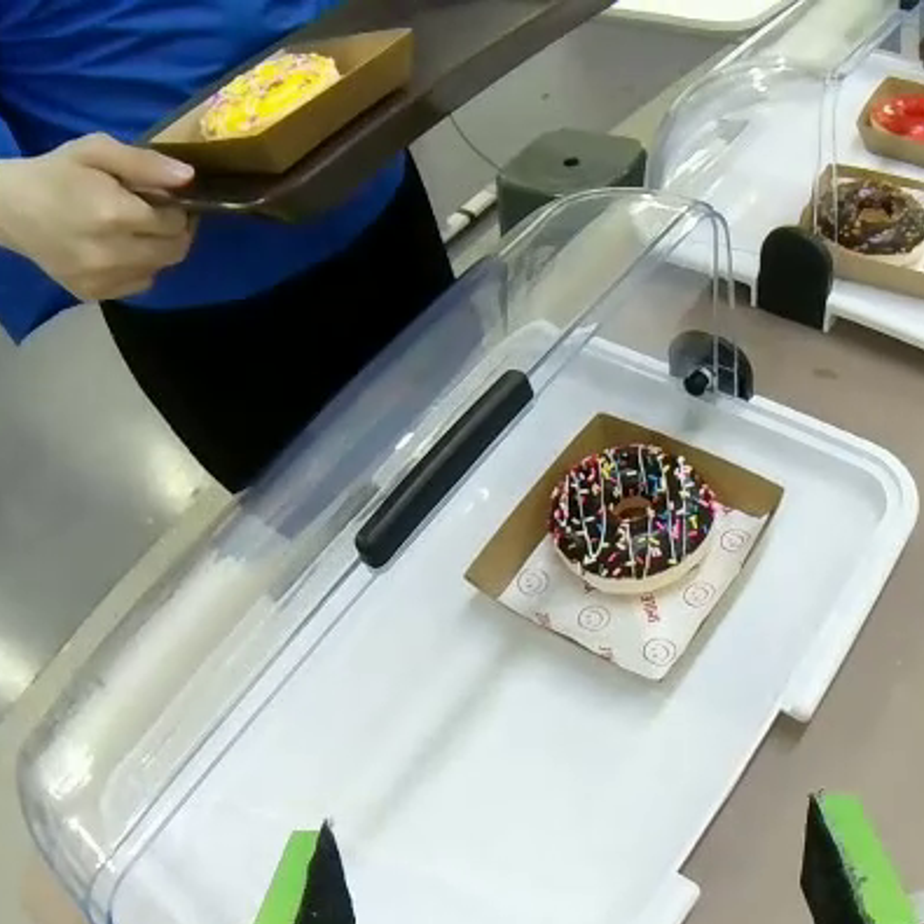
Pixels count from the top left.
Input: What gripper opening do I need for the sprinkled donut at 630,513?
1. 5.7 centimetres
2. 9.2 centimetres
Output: 2.
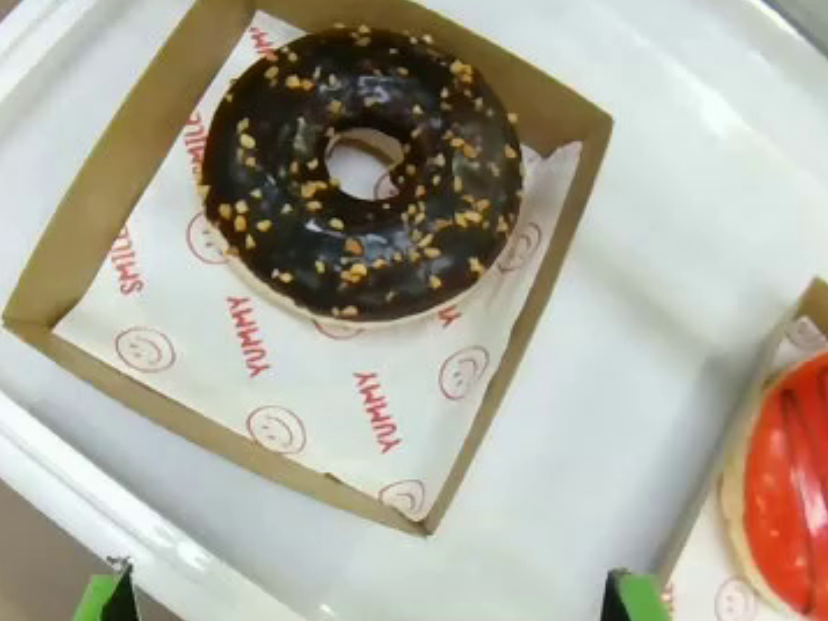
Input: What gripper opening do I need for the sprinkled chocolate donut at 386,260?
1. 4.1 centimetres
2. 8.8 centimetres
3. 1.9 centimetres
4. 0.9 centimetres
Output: 2.
